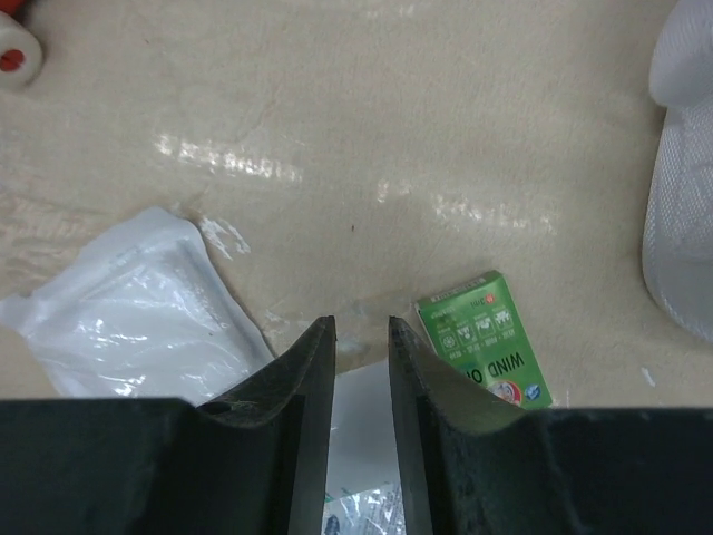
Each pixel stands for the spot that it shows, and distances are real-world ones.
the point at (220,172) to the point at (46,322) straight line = 11 cm
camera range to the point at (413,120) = 18 cm
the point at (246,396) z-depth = 8 cm
